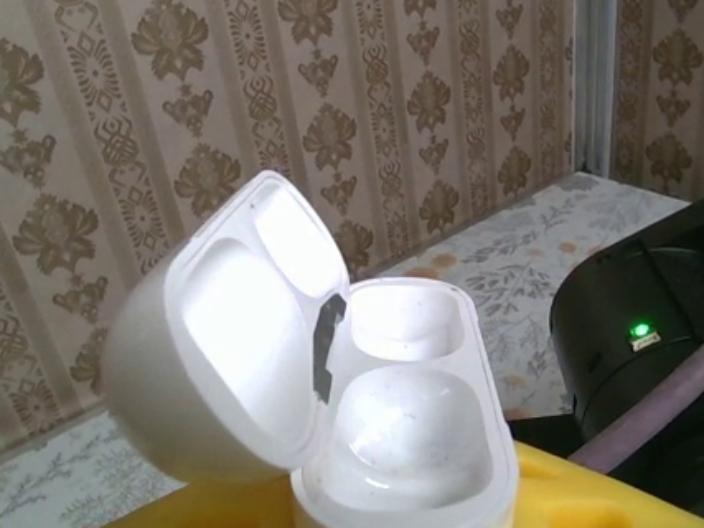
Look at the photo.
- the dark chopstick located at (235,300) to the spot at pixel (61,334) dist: Dark chopstick not found
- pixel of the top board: Not in this picture
- the charging case located at (391,469) z distance from camera: 2.5 inches
- the spot at pixel (526,302) distance from the spot at pixel (165,480): 14.6 inches
